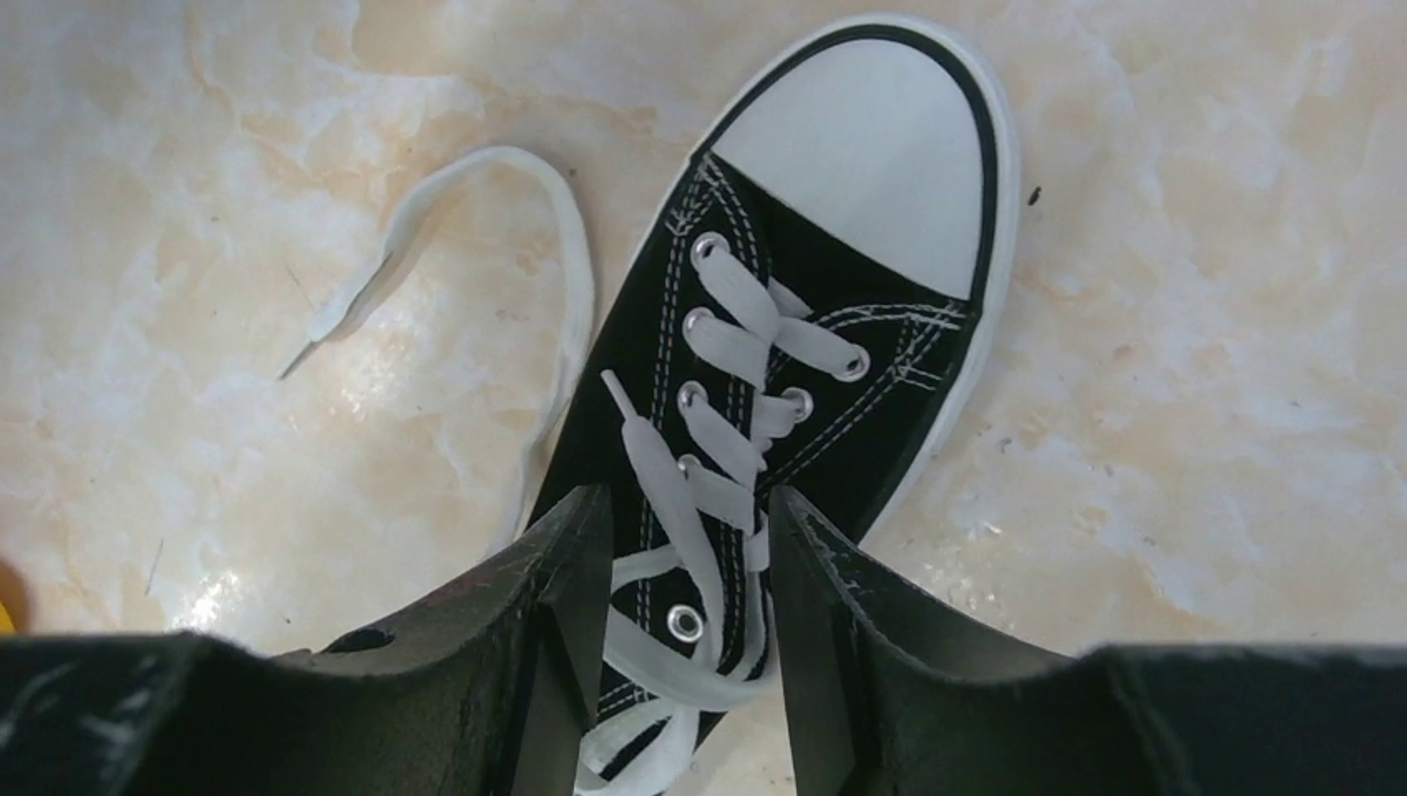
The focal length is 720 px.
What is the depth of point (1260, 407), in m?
0.187
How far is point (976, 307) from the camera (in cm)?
16.6
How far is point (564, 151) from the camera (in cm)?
20.6
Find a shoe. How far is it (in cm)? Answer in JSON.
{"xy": [788, 352], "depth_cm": 16.3}
